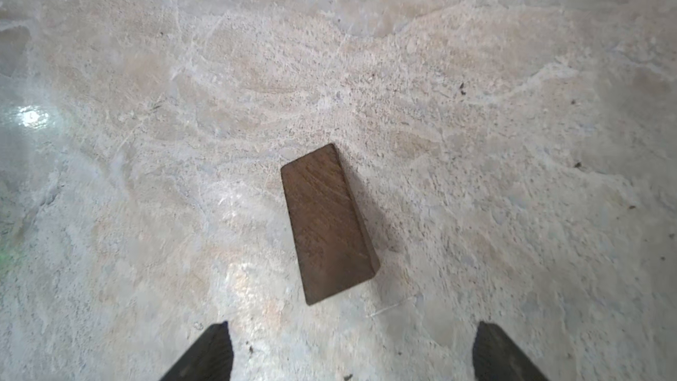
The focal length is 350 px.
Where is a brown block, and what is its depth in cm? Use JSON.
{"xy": [335, 255], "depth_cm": 14.2}
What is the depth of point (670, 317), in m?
0.14
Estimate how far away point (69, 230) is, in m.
0.19
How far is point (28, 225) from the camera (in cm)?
19.5
